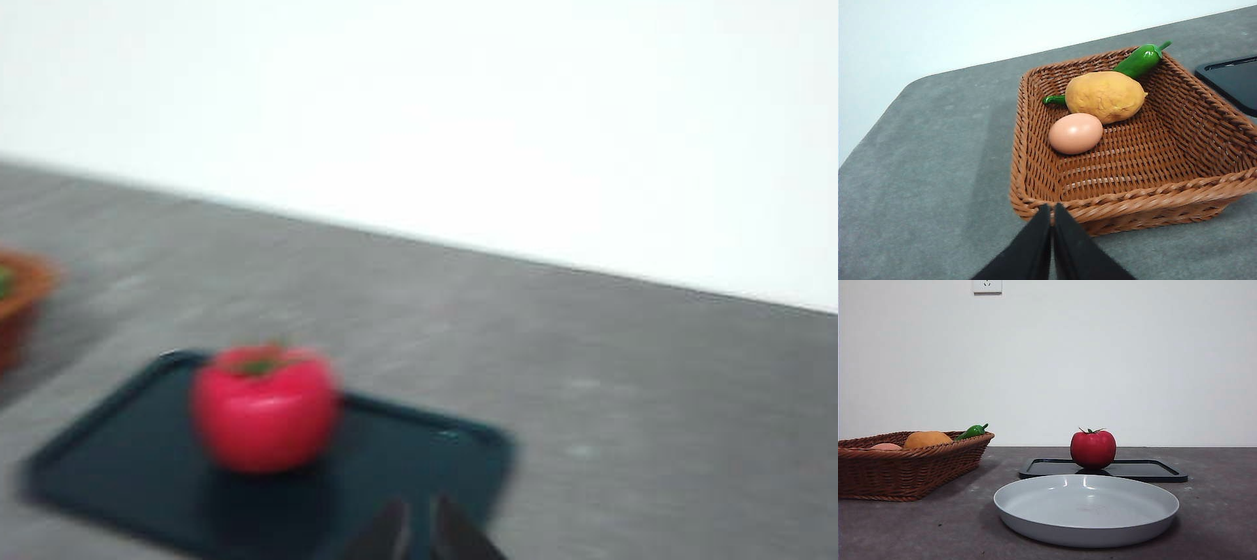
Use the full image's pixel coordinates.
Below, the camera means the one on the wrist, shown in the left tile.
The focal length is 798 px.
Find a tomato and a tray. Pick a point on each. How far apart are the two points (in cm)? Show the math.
Tomato: at (264, 407), depth ≈ 44.3 cm
Tray: at (402, 475), depth ≈ 48.2 cm
Difference across the image ≈ 8.8 cm
Depth difference = 48.2 − 44.3 = 3.9 cm
Distance = √(difference across the image² + depth difference²) = √(8.8² + 3.9²) = 9.6 cm
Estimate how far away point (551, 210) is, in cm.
74.2
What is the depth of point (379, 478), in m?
0.478
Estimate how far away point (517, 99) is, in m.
0.708
